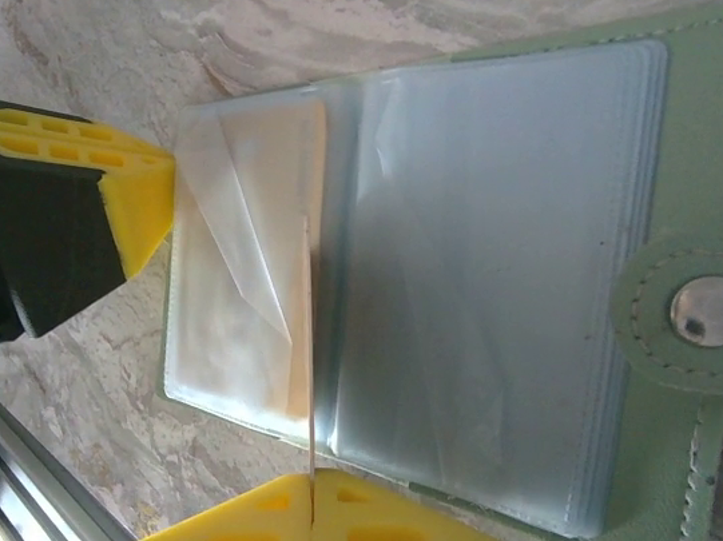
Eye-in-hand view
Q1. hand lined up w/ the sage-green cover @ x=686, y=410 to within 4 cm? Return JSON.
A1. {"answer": false}

